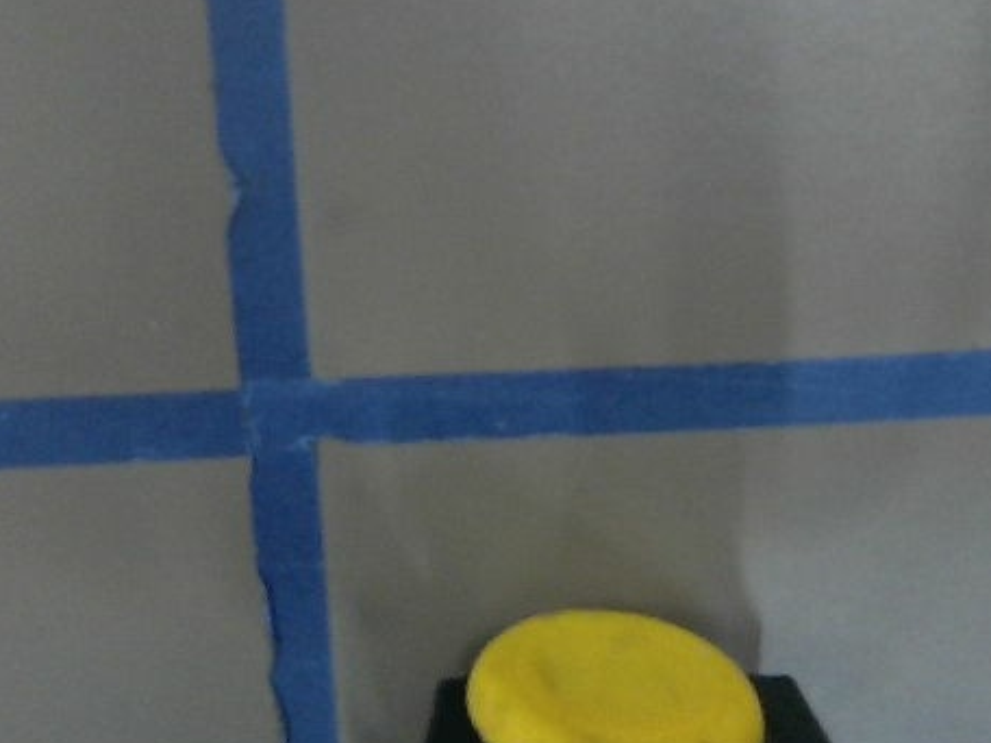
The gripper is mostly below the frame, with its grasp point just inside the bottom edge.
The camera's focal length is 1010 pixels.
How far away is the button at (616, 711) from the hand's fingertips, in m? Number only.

0.032

